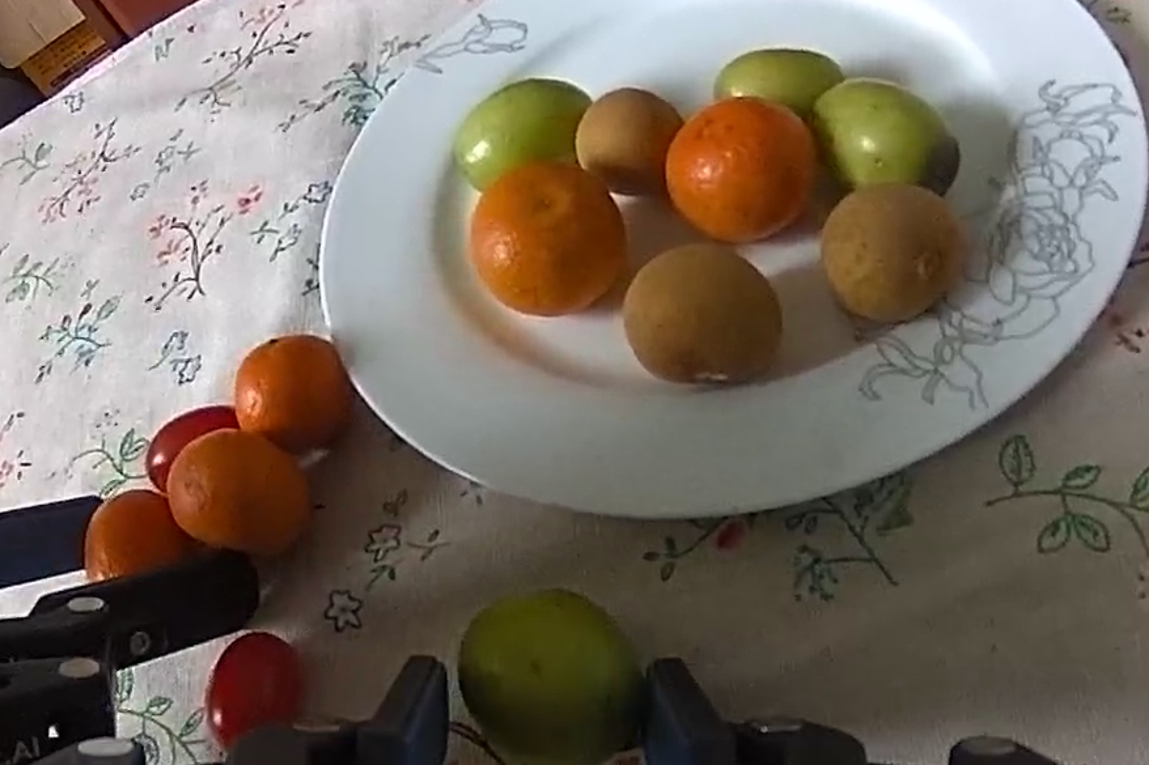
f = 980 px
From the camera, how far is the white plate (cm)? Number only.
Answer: 20.1
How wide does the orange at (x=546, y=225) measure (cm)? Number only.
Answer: 3.4
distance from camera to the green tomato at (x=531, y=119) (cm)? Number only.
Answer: 22.6
